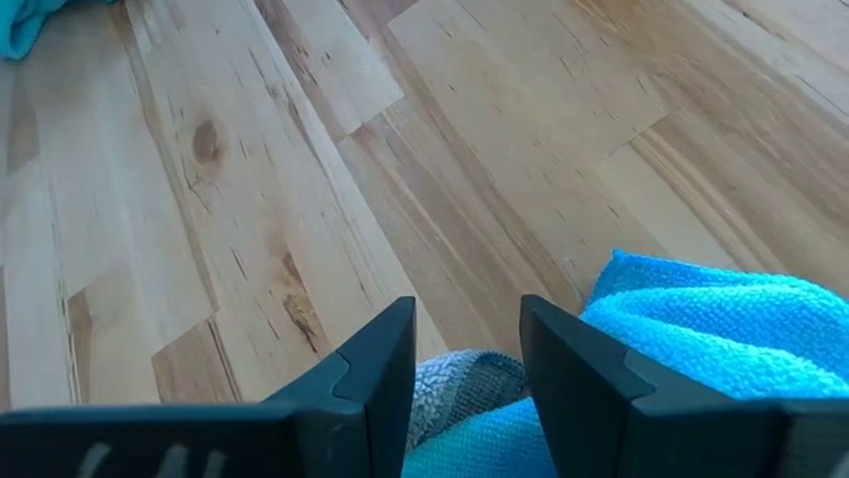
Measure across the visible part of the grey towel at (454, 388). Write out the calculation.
Actual span ≈ 2.1 cm
Endpoints: (439, 356), (468, 416)
Span in the image = sqrt((468 - 439)^2 + (416 - 356)^2) = 67 px
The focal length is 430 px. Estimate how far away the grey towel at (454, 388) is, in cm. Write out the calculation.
Depth = focal length * actual span / span in the image = 430 * 2.1 / 67 = 13.5 cm
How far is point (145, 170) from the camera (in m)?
0.254
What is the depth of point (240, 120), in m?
0.244
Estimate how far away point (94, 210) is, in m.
0.256
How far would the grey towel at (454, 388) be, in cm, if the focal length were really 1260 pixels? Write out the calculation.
Depth = focal length * actual span / span in the image = 1260 * 2.1 / 67 = 39.5 cm
